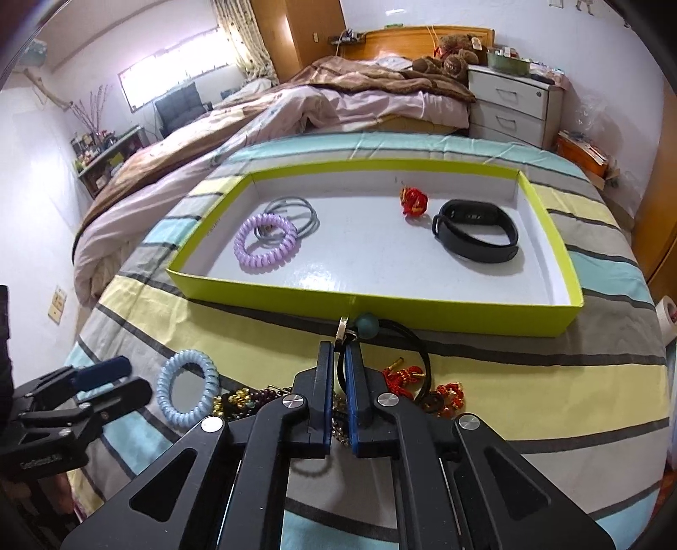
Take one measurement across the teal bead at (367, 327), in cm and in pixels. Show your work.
True span ~ 1.4 cm
Opposite edges: (364, 313), (370, 339)
Span in the image = sqrt((370 - 364)**2 + (339 - 313)**2) = 27 px
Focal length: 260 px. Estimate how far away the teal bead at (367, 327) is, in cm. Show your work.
Distance = focal length * true span / span in the image = 260 * 1.4 / 27 = 13.5 cm
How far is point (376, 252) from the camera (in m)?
0.184
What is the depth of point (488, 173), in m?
0.191
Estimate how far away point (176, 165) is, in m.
0.642
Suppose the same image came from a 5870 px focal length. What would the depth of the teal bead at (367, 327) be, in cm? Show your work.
Distance = focal length * true span / span in the image = 5870 * 1.4 / 27 = 304.4 cm
